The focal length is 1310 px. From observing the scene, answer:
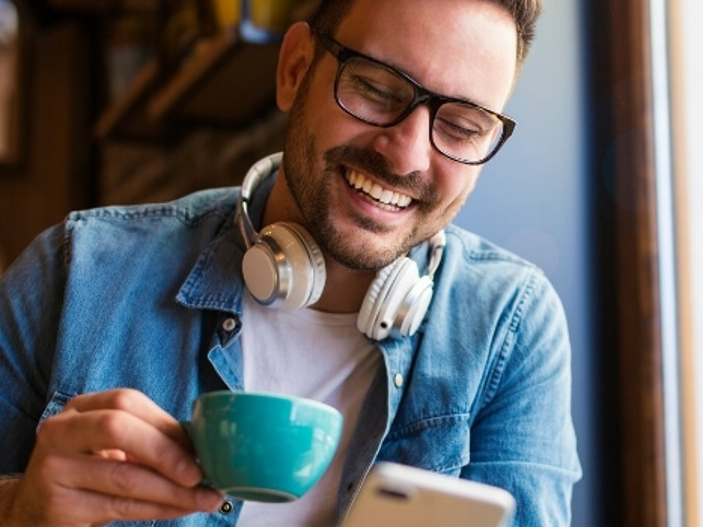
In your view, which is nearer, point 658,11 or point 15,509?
point 15,509

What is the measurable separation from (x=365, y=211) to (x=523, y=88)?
407 millimetres

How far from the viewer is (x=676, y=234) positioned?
1388mm

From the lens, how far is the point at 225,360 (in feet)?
4.11

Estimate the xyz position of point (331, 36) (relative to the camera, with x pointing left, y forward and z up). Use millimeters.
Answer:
(18, 1247, 216)

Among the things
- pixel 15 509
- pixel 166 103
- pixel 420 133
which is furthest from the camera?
pixel 166 103

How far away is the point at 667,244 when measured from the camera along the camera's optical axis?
1.40 meters

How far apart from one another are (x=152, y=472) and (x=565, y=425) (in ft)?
1.88

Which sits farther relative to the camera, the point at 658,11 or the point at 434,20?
the point at 658,11

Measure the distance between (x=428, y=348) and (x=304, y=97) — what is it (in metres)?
0.27

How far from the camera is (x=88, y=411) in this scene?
867 millimetres

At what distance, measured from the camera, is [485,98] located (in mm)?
1183

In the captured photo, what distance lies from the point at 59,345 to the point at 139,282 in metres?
0.11

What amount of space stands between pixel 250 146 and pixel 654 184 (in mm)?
951

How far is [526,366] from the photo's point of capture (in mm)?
1292

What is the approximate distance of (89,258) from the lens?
1271 mm

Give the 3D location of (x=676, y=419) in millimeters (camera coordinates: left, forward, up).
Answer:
(-348, 1380, -167)

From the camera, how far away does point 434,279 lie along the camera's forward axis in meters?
1.31

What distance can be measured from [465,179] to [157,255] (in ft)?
1.06

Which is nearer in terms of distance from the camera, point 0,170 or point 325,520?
point 325,520

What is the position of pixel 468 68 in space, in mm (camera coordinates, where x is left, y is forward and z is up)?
(-105, 1168, 175)

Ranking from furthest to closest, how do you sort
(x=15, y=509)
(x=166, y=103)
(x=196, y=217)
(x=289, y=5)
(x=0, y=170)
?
(x=0, y=170)
(x=166, y=103)
(x=289, y=5)
(x=196, y=217)
(x=15, y=509)

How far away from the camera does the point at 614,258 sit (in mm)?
1474
